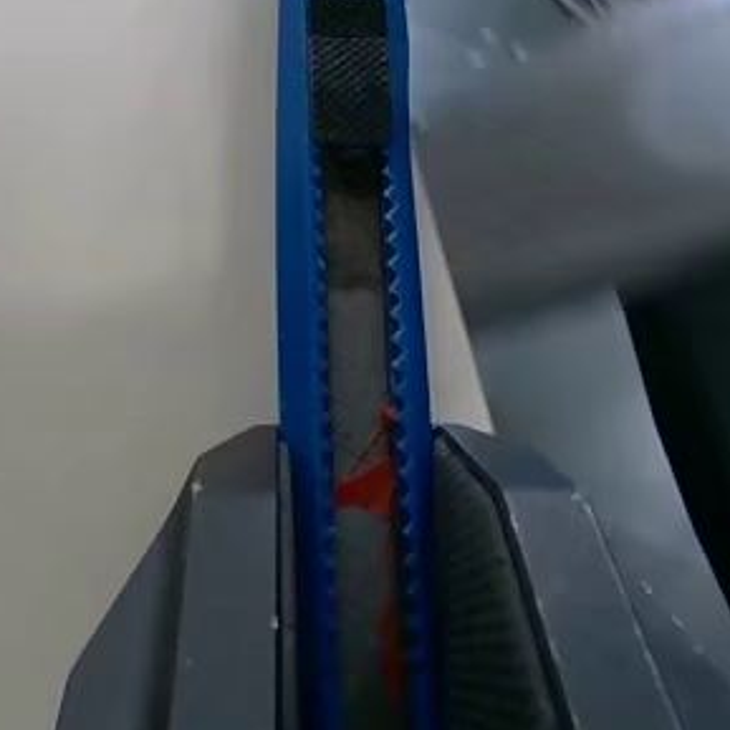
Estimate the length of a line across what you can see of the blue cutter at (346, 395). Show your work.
True size ≈ 1.5 cm
Edges: (279, 399), (428, 391)
Size in pixels = sqrt((428 - 279)^2 + (399 - 391)^2) = 149 px
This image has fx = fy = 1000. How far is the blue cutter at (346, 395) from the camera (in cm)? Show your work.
Depth = focal length * true size / size in pixels = 1000 * 1.5 / 149 = 10.1 cm
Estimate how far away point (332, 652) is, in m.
0.09
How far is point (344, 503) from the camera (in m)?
0.09
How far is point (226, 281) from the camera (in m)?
0.13
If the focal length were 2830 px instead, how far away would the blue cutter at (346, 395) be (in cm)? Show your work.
Depth = focal length * true size / size in pixels = 2830 * 1.5 / 149 = 28.5 cm
